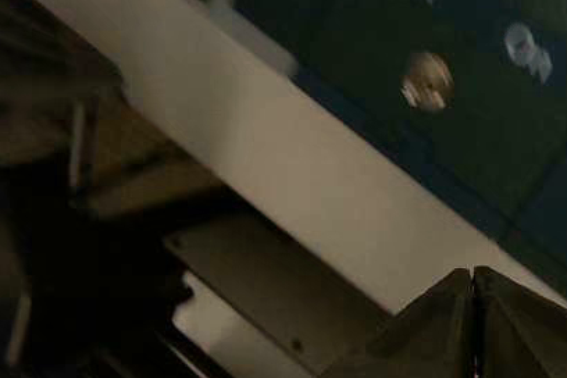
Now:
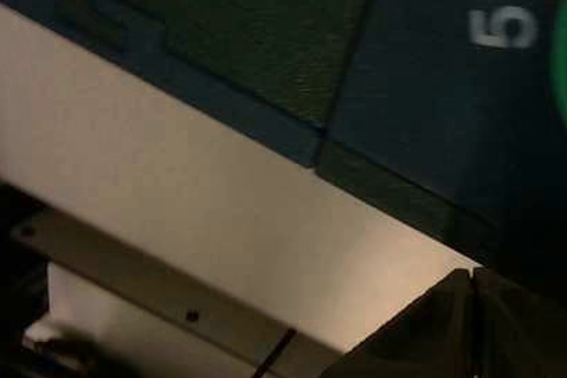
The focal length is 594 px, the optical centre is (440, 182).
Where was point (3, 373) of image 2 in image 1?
[154, 344]
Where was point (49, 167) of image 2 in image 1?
[262, 173]
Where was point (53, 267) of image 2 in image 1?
[191, 277]
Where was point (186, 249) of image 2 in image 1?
[354, 258]
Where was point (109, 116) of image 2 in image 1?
[330, 139]
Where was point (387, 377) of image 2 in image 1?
on the gripper
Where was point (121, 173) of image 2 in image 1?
[322, 185]
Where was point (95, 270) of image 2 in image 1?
[224, 286]
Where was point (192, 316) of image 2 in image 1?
[297, 345]
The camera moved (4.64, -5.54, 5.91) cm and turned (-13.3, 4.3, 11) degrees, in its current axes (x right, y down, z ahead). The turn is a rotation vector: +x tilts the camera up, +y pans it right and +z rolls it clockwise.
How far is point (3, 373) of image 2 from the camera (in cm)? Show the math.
Match in image 1: (154, 344)
Lens distortion: too large to triangulate
Estimated depth ≈ 33.5 cm
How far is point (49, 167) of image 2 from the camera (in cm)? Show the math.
Match in image 1: (262, 173)
Lens distortion: small
Without the rotation = (262, 173) rotated by (13.3, -4.3, -11) degrees = (195, 72)
Shift in x = 195 - 49 = 146 px
Pixels from centre = 195 - 440 = -245 px
Depth = (focal length * move right - pixels from centre * move ahead) / shift = (594 * 4.64 - (-245) * 5.91) / 146 = (2756.16 - (-1447.95)) / 146 = 4204.11 / 146 = 28.8 cm
